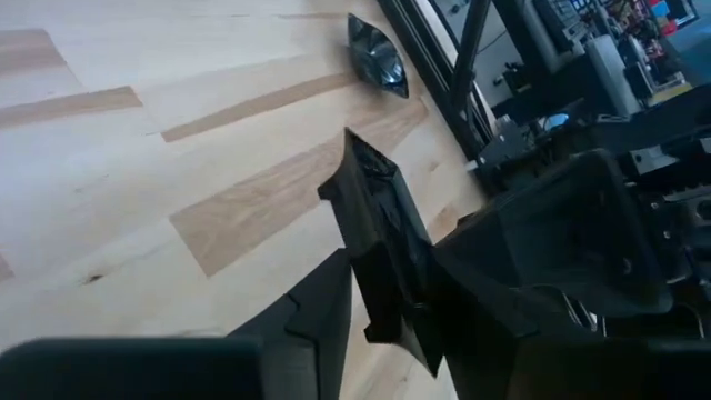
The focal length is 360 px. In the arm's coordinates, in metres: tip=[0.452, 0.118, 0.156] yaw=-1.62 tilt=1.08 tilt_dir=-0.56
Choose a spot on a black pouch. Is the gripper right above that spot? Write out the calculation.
Black pouch: pixel (372, 211)
Going straight down, the gripper lands at: (390, 264)
Error right in the image ≈ -0.015 m
Error up in the image ≈ 0.009 m
Image right, in the arm's axes = (cos(yaw), sin(yaw)) = (cos(-1.62), sin(-1.62)) = (-0.049, -0.999)
Image up, in the arm's axes = (-sin(yaw), cos(yaw)) = (0.999, -0.049)
Move = error right * image right + error up * image up = -0.015 * (-0.049, -0.999) + 0.009 * (0.999, -0.049) = (0.010, 0.015) m
Target = tip + move = (0.452, 0.118) + (0.010, 0.015) = (0.462, 0.133) m
Length of the move = sqrt(0.010^2 + 0.015^2) = 0.018 m
Lined up (within 0.02 m)? 0.018 < 0.02, so yes
